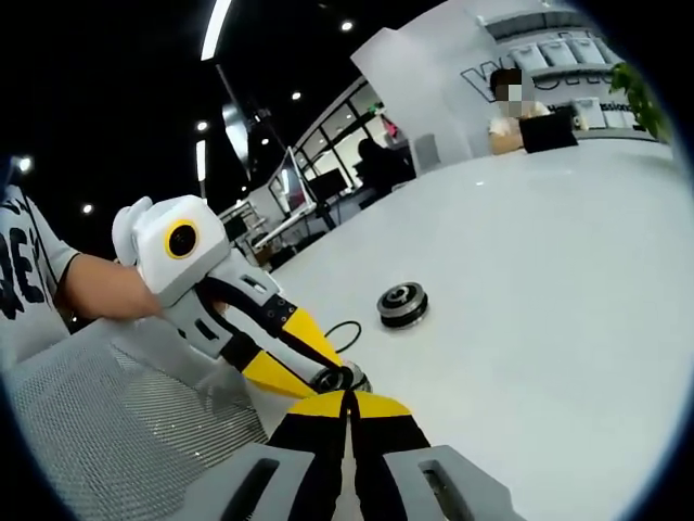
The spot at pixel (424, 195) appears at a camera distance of 60.6 cm.
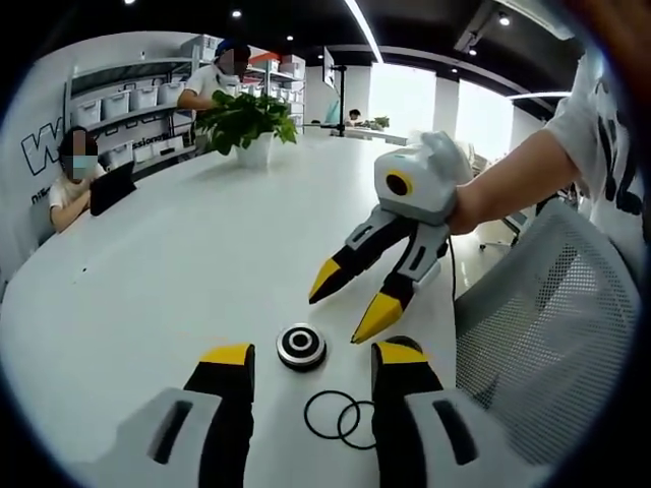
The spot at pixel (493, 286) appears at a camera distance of 18.9 cm.
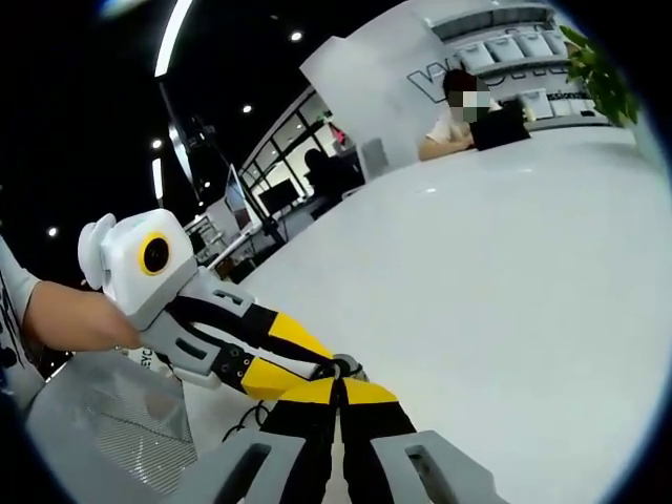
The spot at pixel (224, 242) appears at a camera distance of 418.9 cm.
